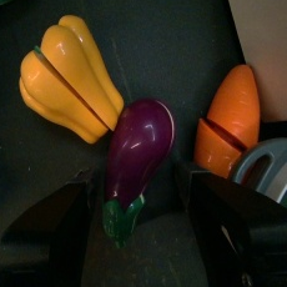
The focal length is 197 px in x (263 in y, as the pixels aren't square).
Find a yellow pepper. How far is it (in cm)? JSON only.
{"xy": [70, 79], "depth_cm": 10.9}
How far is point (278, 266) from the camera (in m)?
0.068
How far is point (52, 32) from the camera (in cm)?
10.5
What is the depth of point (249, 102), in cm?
12.8
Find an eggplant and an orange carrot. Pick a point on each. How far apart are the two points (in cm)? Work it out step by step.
Eggplant: pixel (139, 149), depth: about 12.0 cm
Orange carrot: pixel (227, 114), depth: about 12.8 cm
Gap across the image: about 6.1 cm
Depth gap = 12.8 - 12.0 = 0.8 cm
Distance = sqrt(gap across the image^2 + depth gap^2) = sqrt(6.1^2 + 0.8^2) = 6.2 cm
